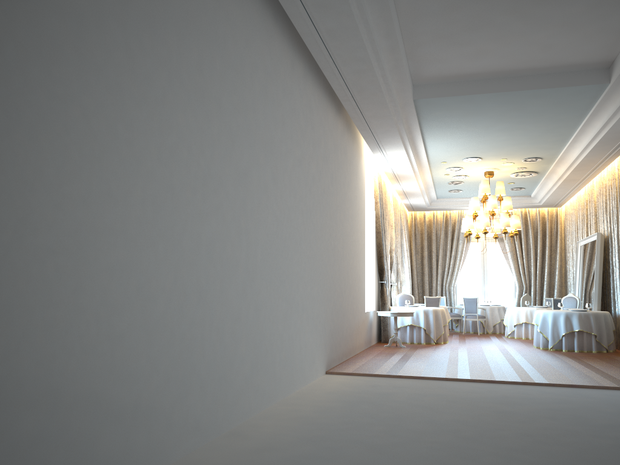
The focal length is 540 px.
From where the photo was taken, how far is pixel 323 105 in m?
8.02

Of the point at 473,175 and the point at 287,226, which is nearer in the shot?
the point at 287,226

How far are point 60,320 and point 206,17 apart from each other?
2.75 metres

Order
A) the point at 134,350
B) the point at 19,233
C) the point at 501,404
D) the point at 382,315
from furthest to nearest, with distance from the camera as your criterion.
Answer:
the point at 382,315, the point at 501,404, the point at 134,350, the point at 19,233

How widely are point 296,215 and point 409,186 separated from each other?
845cm

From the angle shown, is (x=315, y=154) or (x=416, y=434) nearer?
(x=416, y=434)

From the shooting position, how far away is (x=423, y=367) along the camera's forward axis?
8.43 meters

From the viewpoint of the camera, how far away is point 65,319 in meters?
2.71

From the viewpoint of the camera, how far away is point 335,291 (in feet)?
28.2

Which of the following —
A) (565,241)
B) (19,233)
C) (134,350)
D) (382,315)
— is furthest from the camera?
(565,241)

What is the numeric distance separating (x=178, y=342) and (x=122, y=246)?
3.09 ft

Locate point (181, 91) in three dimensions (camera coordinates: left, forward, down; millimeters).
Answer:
(933, 3895, -1021)

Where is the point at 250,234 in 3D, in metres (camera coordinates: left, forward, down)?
(0.57, 5.15, 0.01)

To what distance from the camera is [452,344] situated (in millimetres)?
12607

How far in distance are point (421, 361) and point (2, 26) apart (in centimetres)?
826

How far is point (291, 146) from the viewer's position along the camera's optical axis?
21.2 feet

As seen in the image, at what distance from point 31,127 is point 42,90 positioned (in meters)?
0.21

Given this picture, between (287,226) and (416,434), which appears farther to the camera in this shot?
(287,226)

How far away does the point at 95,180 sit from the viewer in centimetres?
295

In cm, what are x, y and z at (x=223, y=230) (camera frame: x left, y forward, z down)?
(73, 455, -2)

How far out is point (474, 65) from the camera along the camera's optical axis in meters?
8.03

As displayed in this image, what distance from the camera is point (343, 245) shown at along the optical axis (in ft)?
30.4

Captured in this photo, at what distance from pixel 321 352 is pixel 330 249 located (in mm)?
1602
